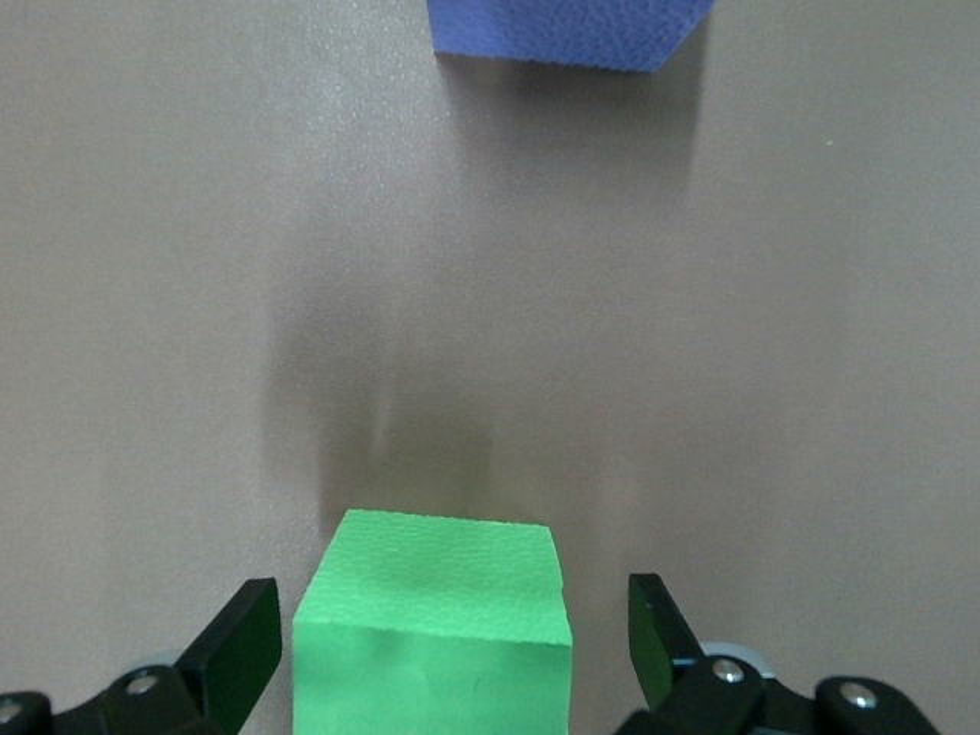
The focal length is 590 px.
In which lateral direction, left or right, does the purple block at (610, 34) sit relative to the gripper?
=> right
Operator here: in the gripper camera, should I jog up or down to aim at the purple block at (610, 34)?
=> up
Quick sanity check: is the green block at (431, 623) closer than 2.8 cm to the end effector tips? (yes/no)
=> no
